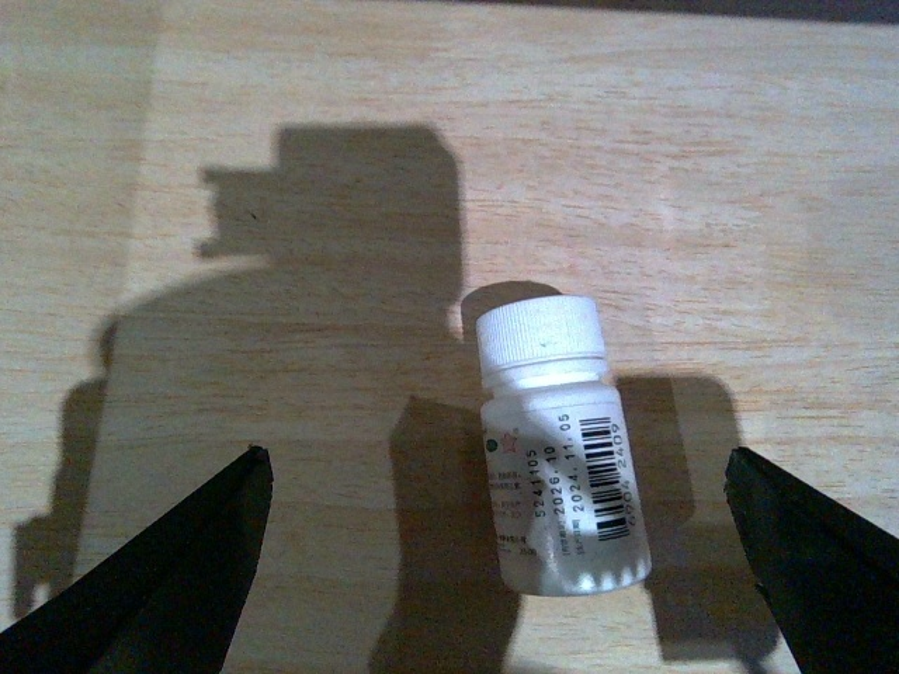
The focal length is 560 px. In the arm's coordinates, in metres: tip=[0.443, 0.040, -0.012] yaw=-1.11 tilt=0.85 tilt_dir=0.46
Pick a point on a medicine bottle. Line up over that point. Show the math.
Medicine bottle: at (562, 479)
Going straight down, the gripper lands at: (489, 475)
Gap right in the image ≈ 0.013 m
Gap up in the image ≈ -0.001 m
Image right, in the arm's axes = (cos(yaw), sin(yaw)) = (cos(-1.11), sin(-1.11)) = (0.445, -0.896)
Image up, in the arm's axes = (-sin(yaw), cos(yaw)) = (0.896, 0.445)
Move = gap right * image right + gap up * image up = 0.013 * (0.445, -0.896) + (-0.001) * (0.896, 0.445) = (0.005, -0.012) m
Target = tip + move = (0.443, 0.040) + (0.005, -0.012) = (0.448, 0.028) m
Length of the move = sqrt(0.005^2 + (-0.012)^2) = 0.013 m
Lined up before the move (within 0.02 m)? 0.013 < 0.02, so yes
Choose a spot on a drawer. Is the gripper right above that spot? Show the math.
Drawer: at (280, 212)
Going straight down, the gripper lands at: (489, 475)
Gap right in the image ≈ -0.052 m
Gap up in the image ≈ 0.066 m
Image right, in the arm's axes = (cos(yaw), sin(yaw)) = (cos(-1.11), sin(-1.11)) = (0.445, -0.896)
Image up, in the arm's axes = (-sin(yaw), cos(yaw)) = (0.896, 0.445)
Move = gap right * image right + gap up * image up = -0.052 * (0.445, -0.896) + 0.066 * (0.896, 0.445) = (0.036, 0.076) m
Target = tip + move = (0.443, 0.040) + (0.036, 0.076) = (0.479, 0.116) m
Length of the move = sqrt(0.036^2 + 0.076^2) = 0.084 m
Lined up (within 0.02 m)? 0.084 >= 0.02, so no
